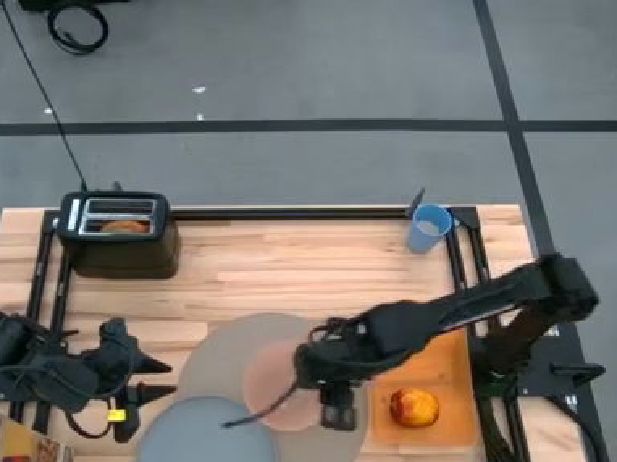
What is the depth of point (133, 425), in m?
0.67
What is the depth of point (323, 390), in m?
0.82
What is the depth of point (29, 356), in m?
0.64
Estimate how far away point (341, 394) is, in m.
0.80
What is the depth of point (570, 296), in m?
0.67
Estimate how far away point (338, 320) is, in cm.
84.1
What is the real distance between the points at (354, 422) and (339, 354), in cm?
15.3
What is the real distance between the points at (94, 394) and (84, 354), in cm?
5.7
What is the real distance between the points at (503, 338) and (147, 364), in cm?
60.1
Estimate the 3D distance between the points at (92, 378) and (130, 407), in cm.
6.3
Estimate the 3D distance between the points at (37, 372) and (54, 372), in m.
0.02
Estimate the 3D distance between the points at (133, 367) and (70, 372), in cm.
9.5
